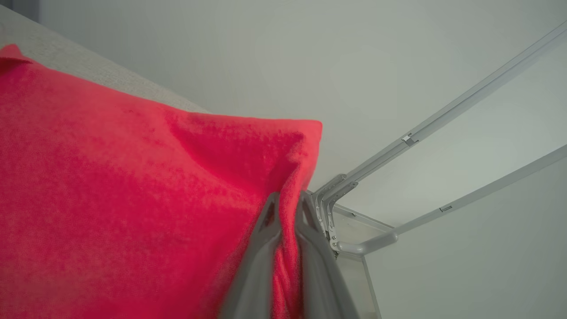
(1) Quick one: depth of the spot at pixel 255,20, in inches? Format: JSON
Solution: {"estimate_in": 18.3}
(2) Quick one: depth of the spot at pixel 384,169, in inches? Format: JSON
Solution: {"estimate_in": 32.1}
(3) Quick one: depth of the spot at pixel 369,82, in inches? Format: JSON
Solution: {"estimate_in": 23.4}
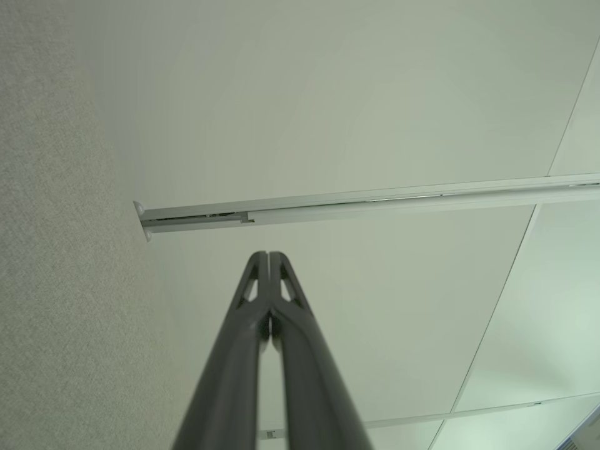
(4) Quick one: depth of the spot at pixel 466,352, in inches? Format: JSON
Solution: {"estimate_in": 46.5}
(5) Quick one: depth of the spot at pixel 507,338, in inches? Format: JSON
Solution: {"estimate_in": 44.6}
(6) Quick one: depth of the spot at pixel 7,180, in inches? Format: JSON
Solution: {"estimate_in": 7.2}
